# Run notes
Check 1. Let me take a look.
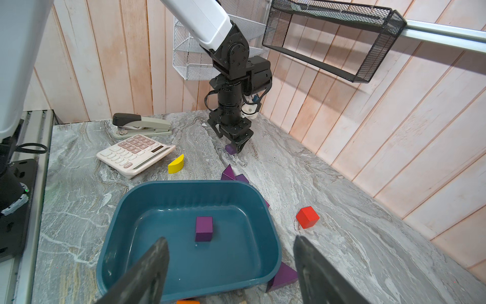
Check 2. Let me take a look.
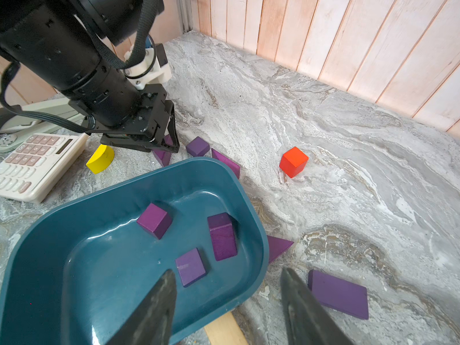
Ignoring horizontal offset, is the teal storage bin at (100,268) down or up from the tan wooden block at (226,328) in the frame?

up

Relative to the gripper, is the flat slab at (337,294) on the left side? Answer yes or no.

no

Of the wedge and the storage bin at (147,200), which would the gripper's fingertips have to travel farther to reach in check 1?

the storage bin

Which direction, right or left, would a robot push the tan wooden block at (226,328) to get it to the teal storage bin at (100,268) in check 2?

left

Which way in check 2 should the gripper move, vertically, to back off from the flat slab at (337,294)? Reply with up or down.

up

